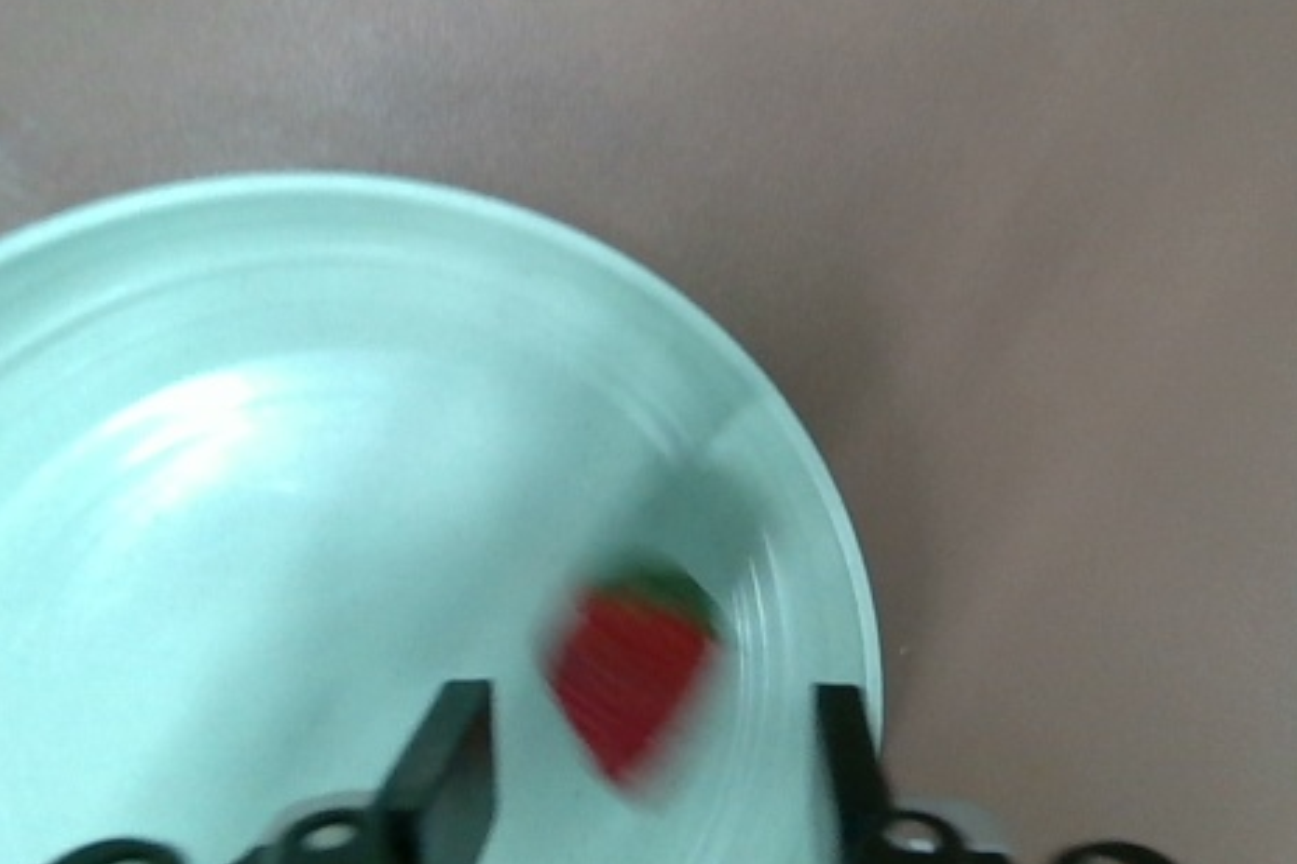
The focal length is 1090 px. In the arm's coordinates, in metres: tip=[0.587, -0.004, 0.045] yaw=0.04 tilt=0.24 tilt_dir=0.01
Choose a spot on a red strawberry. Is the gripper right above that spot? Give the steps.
Red strawberry: pixel (638, 641)
Going straight down, the gripper lands at: (617, 653)
Gap right in the image ≈ 0.004 m
Gap up in the image ≈ 0.002 m
Image right, in the arm's axes = (cos(yaw), sin(yaw)) = (cos(0.04), sin(0.04)) = (0.999, 0.040)
Image up, in the arm's axes = (-sin(yaw), cos(yaw)) = (-0.040, 0.999)
Move = gap right · image right + gap up · image up = 0.004 · (0.999, 0.040) + 0.002 · (-0.040, 0.999) = (0.004, 0.002) m
Target = tip + move = (0.587, -0.004) + (0.004, 0.002) = (0.591, -0.002) m
Distance to move = √(0.004² + 0.002²) = 0.004 m
Lined up (within 0.02 m)? 0.004 < 0.02, so yes
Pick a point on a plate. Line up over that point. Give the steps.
Plate: pixel (216, 465)
Going straight down, the gripper lands at: (617, 653)
Gap right in the image ≈ -0.069 m
Gap up in the image ≈ 0.037 m
Image right, in the arm's axes = (cos(yaw), sin(yaw)) = (cos(0.04), sin(0.04)) = (0.999, 0.040)
Image up, in the arm's axes = (-sin(yaw), cos(yaw)) = (-0.040, 0.999)
Move = gap right · image right + gap up · image up = -0.069 · (0.999, 0.040) + 0.037 · (-0.040, 0.999) = (-0.070, 0.034) m
Target = tip + move = (0.587, -0.004) + (-0.070, 0.034) = (0.517, 0.030) m
Distance to move = √((-0.070)² + 0.034²) = 0.078 m
Already lined up (within 0.02 m)? 0.078 ≥ 0.02, so no
